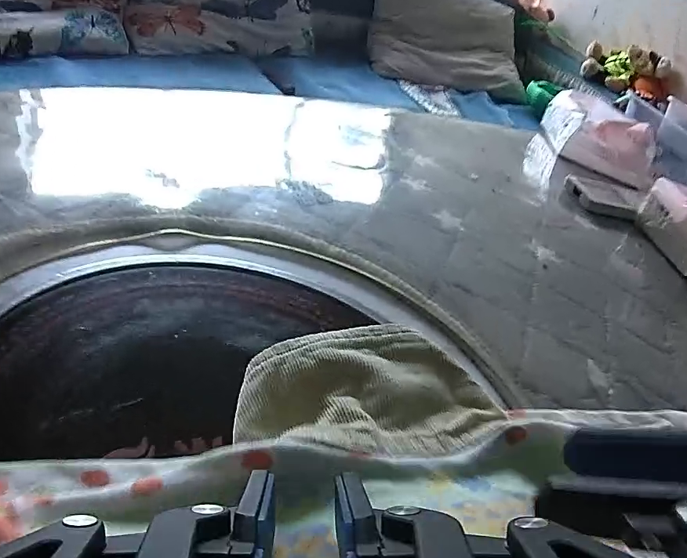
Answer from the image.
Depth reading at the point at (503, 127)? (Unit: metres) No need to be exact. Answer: 0.61
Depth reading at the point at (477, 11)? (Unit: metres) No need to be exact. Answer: 1.99
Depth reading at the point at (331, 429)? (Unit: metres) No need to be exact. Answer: 0.20
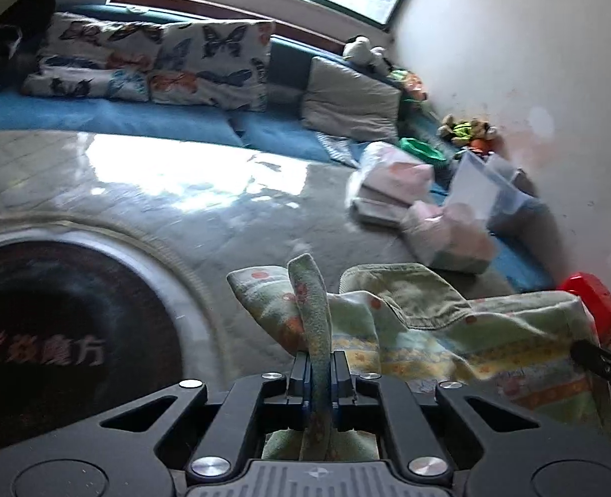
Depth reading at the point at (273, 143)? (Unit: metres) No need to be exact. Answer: 1.53
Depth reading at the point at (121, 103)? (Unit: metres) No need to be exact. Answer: 1.35
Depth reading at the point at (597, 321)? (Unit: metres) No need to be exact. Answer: 1.05
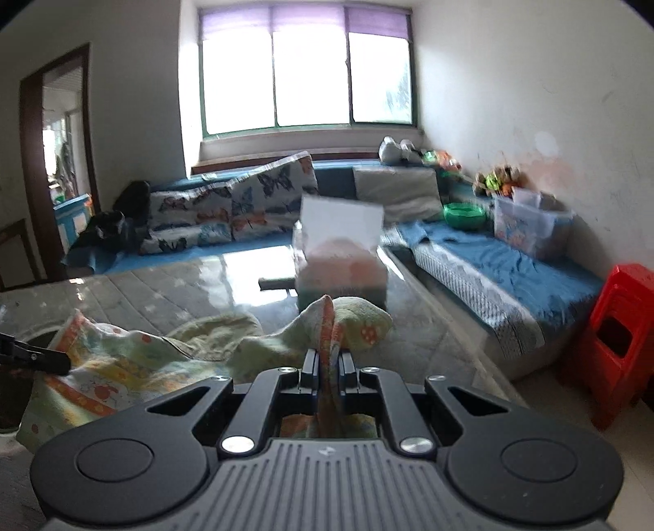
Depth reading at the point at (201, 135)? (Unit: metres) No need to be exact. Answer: 2.43
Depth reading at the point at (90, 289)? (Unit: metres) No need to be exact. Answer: 0.50
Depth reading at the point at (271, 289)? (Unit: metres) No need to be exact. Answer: 0.46
